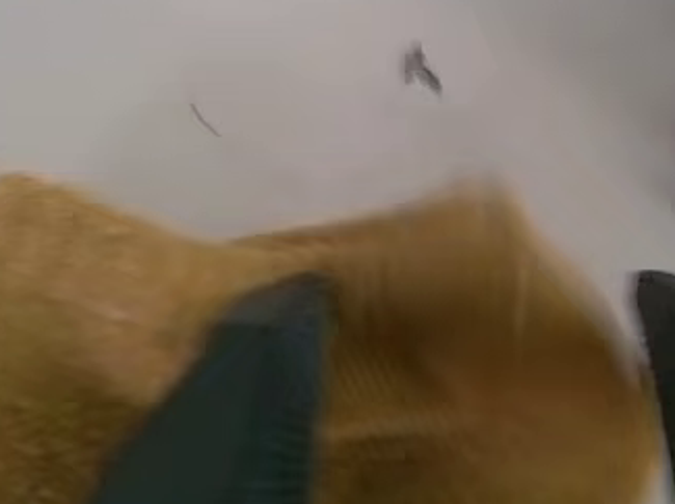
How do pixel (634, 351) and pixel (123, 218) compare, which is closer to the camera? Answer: Pixel (123, 218).
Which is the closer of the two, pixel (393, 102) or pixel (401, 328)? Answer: Pixel (401, 328).
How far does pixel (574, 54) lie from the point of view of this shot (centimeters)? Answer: 15.7 centimetres.
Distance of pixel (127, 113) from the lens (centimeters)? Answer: 11.8 centimetres.
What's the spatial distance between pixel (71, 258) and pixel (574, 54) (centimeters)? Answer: 10.4 centimetres.
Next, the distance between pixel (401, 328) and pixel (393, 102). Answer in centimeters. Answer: 4.3 centimetres.
